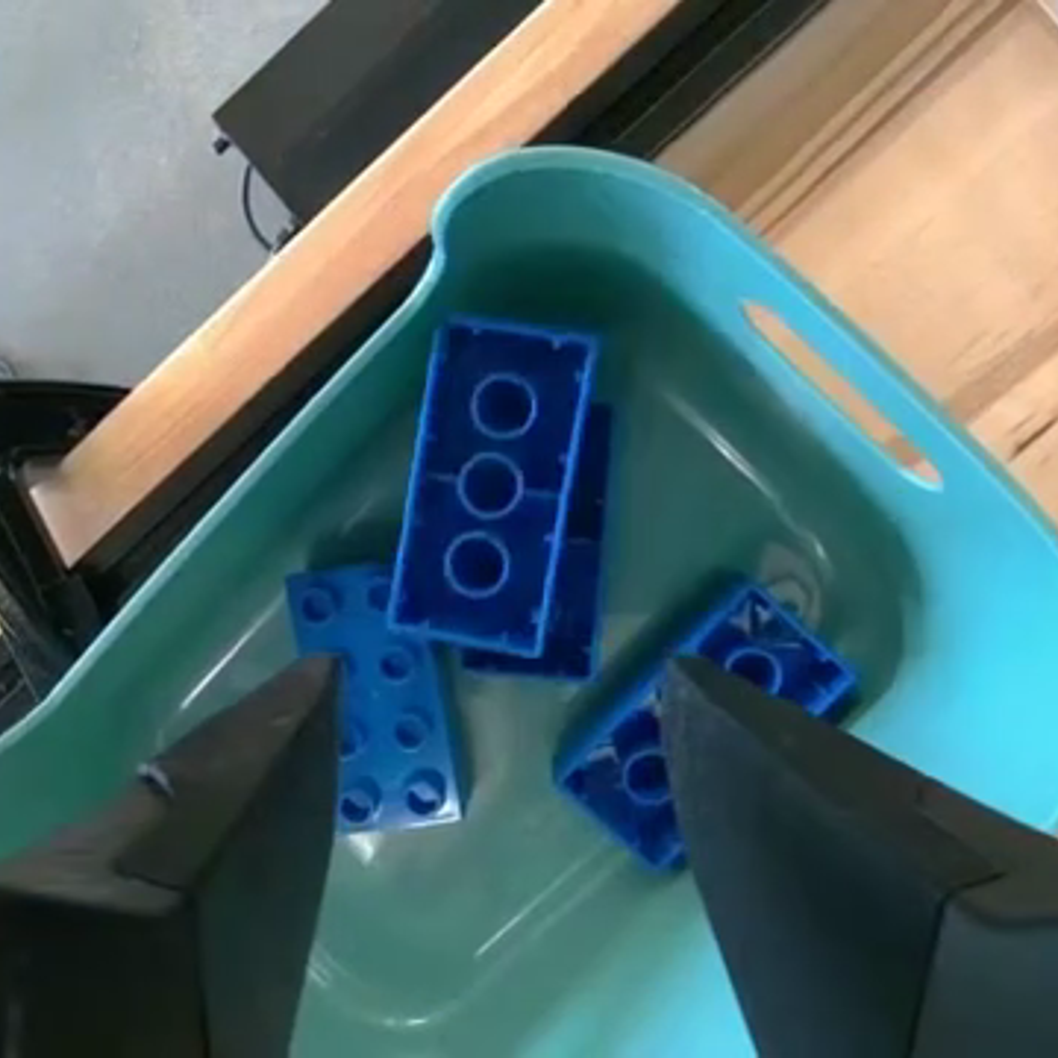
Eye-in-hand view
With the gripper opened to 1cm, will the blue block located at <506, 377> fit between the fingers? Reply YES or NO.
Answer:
NO
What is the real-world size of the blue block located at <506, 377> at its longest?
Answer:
6.5cm
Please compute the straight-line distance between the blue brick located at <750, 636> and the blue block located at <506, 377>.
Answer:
8.5cm
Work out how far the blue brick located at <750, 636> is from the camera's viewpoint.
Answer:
21.7cm
